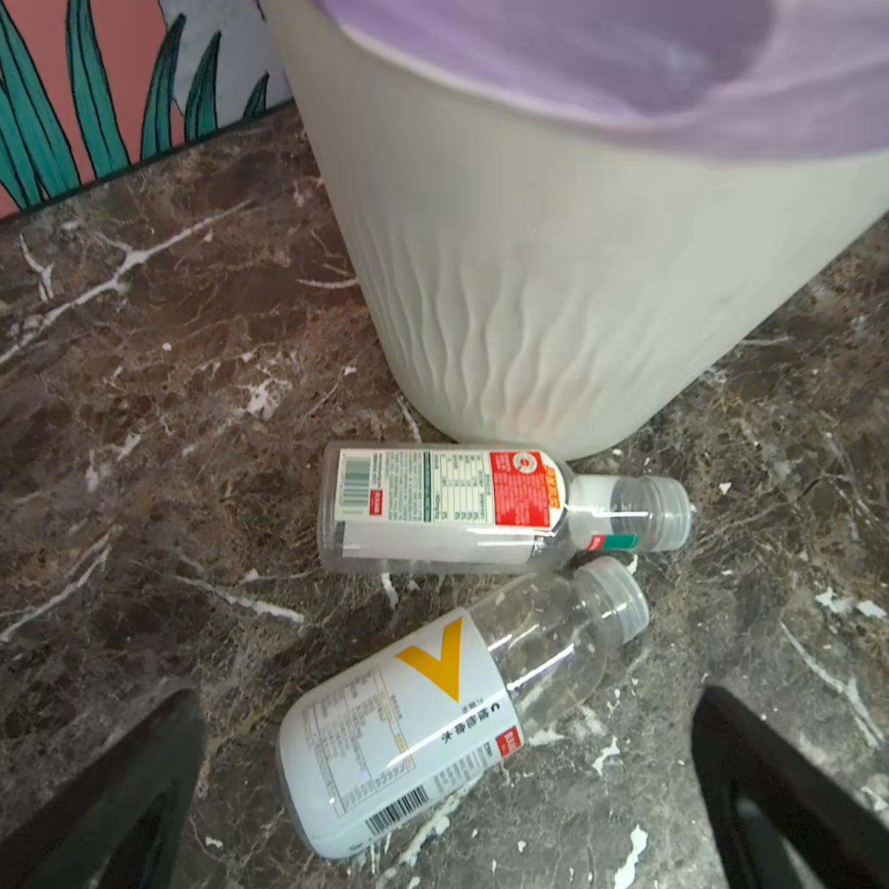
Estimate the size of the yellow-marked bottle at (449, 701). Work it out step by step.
Real span ≈ 18.5 cm
Edges: (286, 800), (638, 587)
Apparent span = √((638 - 286)² + (800 - 587)²) = 411 px
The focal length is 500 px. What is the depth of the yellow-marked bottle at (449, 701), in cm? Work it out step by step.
Depth = focal length · real span / apparent span = 500 · 18.5 / 411 = 22.5 cm
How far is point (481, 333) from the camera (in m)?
0.190
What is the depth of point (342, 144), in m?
0.146
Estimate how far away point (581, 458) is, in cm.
32.3
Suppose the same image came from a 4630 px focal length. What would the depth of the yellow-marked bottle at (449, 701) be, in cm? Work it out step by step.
Depth = focal length · real span / apparent span = 4630 · 18.5 / 411 = 208.4 cm
